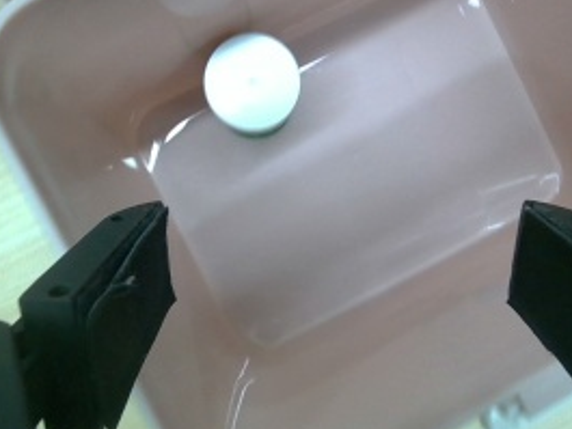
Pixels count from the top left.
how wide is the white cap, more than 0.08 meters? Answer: No
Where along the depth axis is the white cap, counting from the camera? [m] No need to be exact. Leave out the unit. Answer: 0.20
